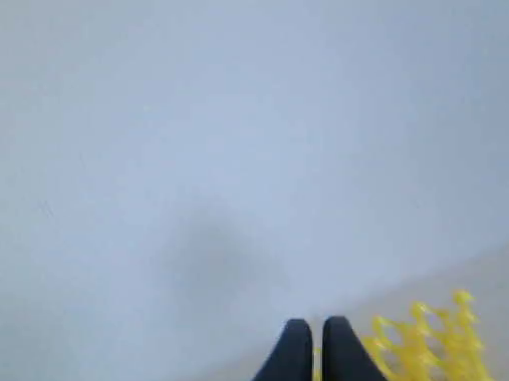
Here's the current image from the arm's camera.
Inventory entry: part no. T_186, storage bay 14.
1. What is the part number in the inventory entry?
T_186
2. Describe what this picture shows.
A blurry, tilted view of a plain pale surface, with a bright yellow object with knobbly projections near the bottom and dark gripper fingers at the lower edge.
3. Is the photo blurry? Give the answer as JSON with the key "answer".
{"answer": "yes"}
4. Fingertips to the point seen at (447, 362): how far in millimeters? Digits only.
408
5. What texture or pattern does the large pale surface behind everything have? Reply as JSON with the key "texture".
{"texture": "plain and smooth-looking"}
